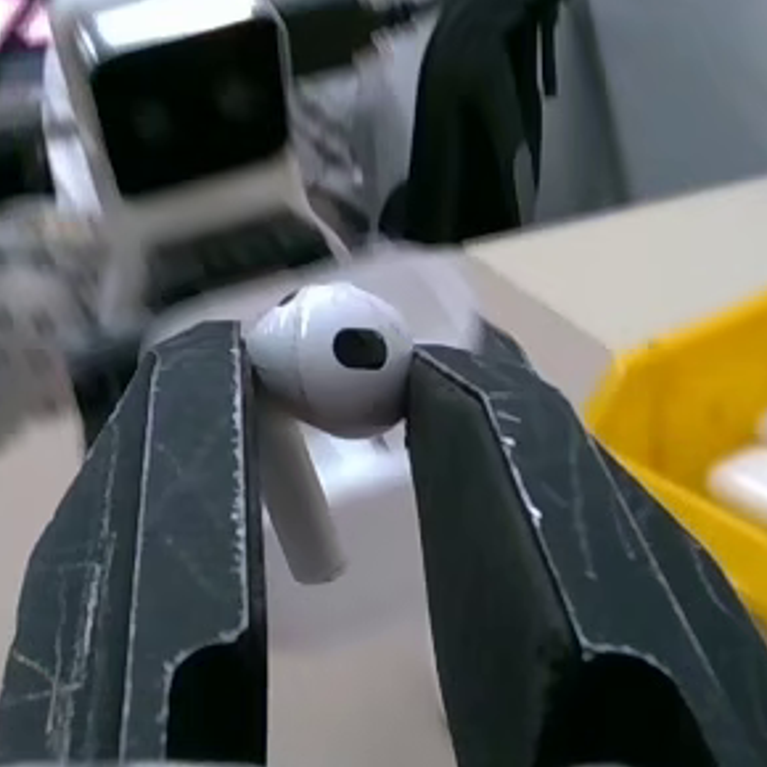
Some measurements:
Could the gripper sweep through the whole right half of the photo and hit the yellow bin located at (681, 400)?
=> yes
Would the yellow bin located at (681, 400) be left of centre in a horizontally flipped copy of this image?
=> yes
